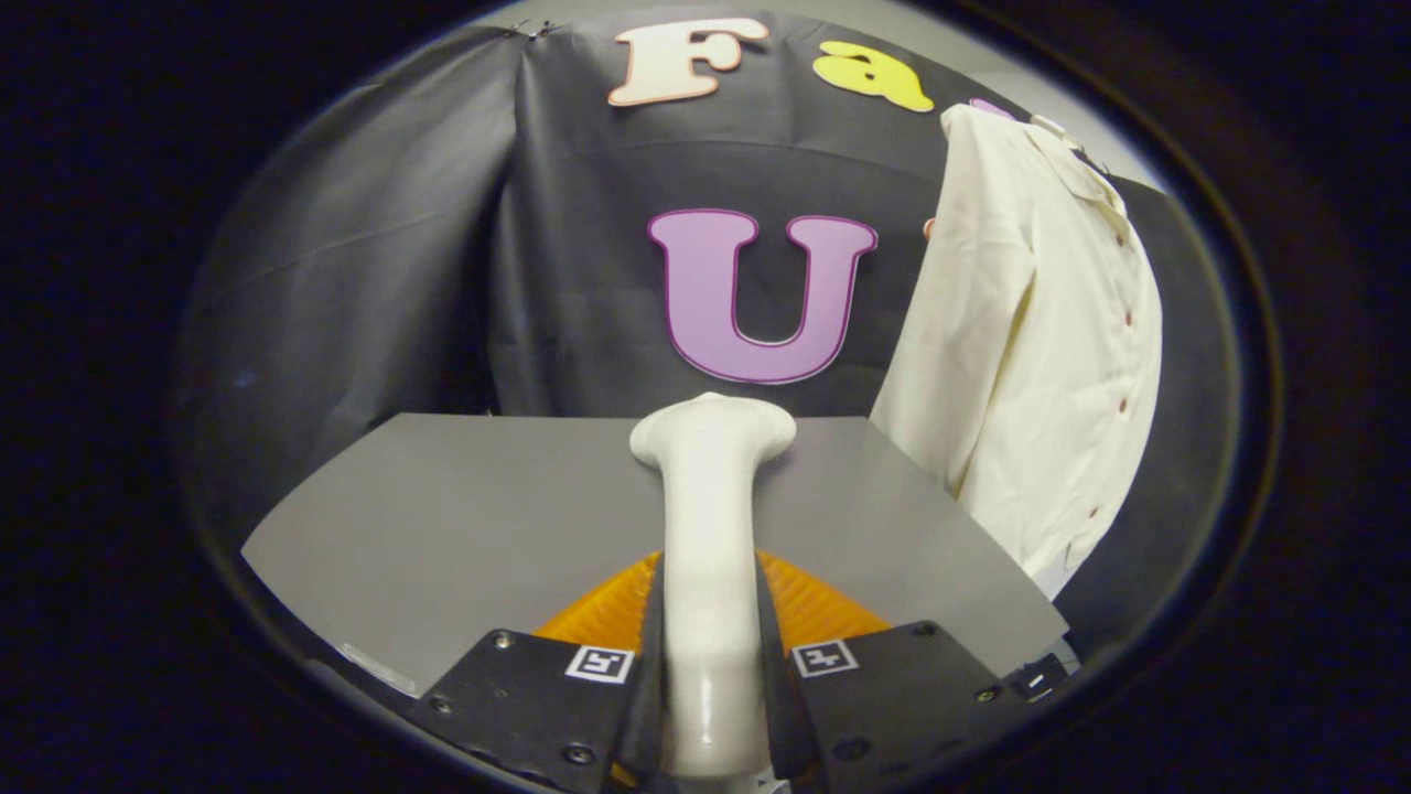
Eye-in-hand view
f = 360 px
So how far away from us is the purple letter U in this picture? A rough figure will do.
around 460 mm

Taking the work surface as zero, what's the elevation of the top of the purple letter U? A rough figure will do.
around 241 mm

